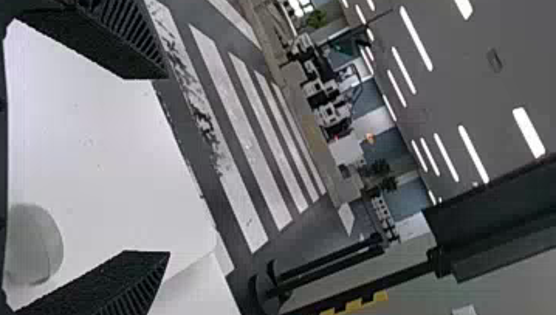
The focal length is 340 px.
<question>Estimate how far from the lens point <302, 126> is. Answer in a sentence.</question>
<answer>The camera is 7.02m from point <302, 126>.</answer>
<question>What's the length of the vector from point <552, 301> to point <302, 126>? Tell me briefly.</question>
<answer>Roughly 5.50m in a straight line.</answer>
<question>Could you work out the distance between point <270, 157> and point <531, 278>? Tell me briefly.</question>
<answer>roughly 2.69m</answer>
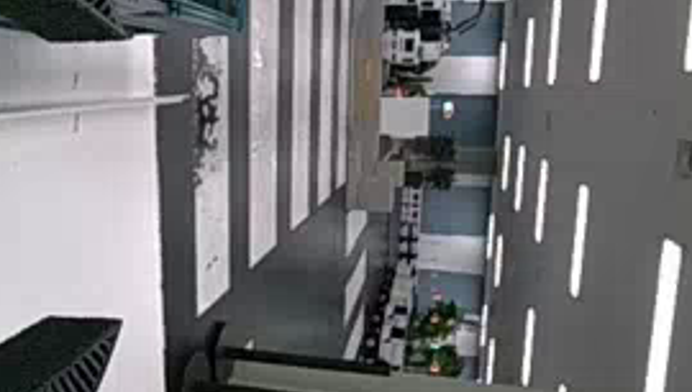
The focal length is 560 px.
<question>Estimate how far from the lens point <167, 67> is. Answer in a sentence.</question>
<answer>The camera is 2.13m from point <167, 67>.</answer>
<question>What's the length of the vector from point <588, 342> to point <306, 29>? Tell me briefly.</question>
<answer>Roughly 4.12m in a straight line.</answer>
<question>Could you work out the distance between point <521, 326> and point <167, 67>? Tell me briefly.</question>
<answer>roughly 8.24m</answer>
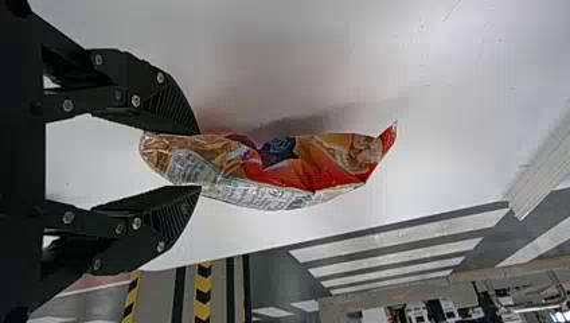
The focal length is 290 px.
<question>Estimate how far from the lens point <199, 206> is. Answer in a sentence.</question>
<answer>The camera is 0.44m from point <199, 206>.</answer>
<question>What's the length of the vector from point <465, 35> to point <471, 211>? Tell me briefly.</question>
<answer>Roughly 3.04m in a straight line.</answer>
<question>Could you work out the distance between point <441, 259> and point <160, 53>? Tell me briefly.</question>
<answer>roughly 4.89m</answer>
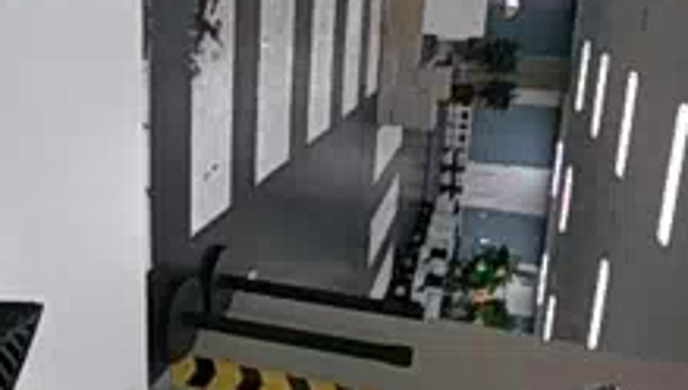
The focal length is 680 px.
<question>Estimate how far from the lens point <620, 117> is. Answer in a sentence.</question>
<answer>The camera is 8.76m from point <620, 117>.</answer>
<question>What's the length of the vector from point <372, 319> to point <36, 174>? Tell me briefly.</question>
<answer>Roughly 2.86m in a straight line.</answer>
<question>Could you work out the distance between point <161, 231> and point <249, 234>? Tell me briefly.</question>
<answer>roughly 0.99m</answer>
